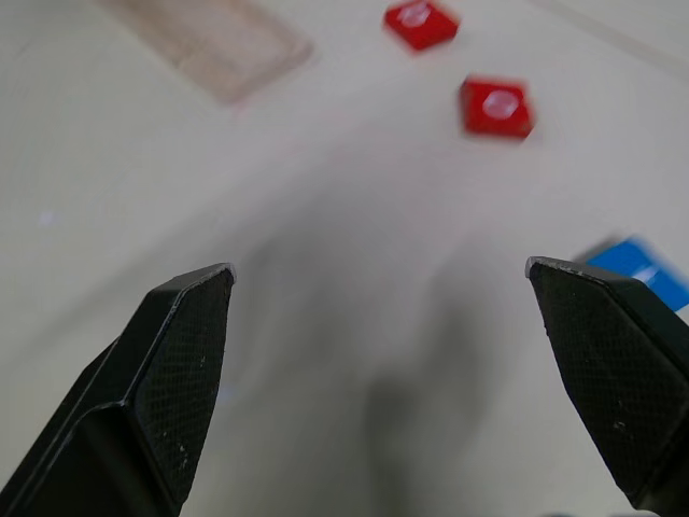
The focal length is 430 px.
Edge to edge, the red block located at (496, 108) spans 3.5 cm.
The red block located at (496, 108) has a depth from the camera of 20.7 cm.
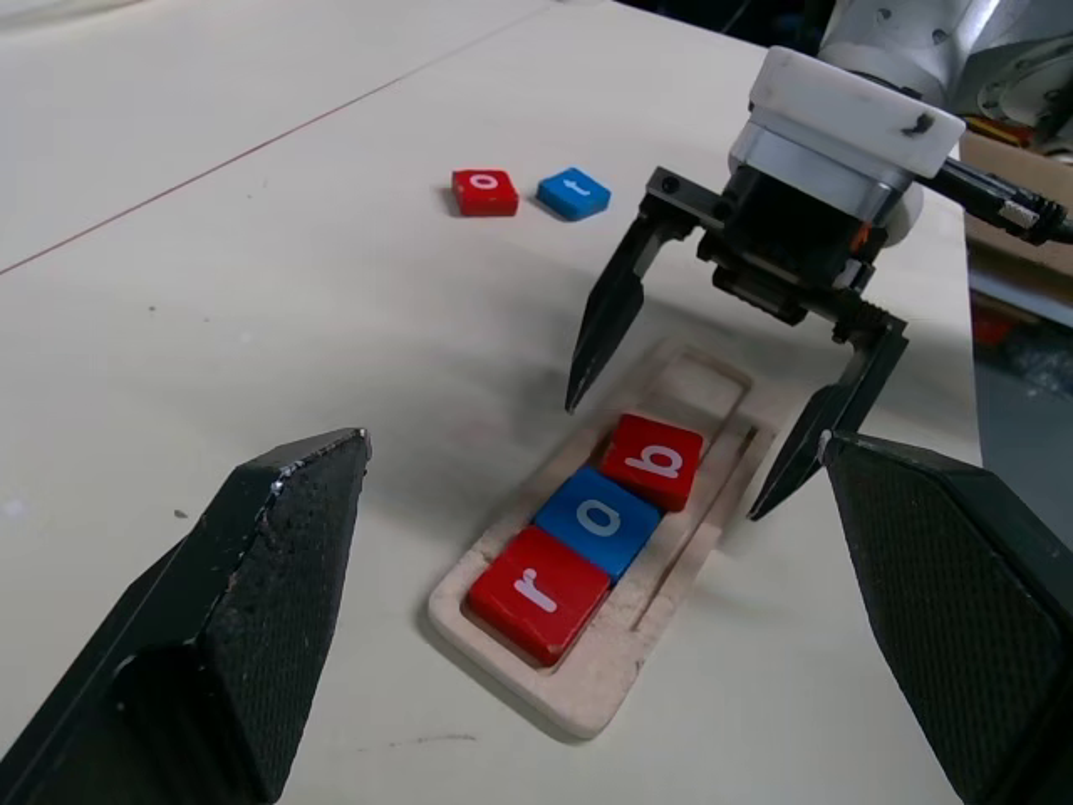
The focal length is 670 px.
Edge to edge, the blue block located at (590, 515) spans 3.4 cm.
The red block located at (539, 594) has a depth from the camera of 20.1 cm.
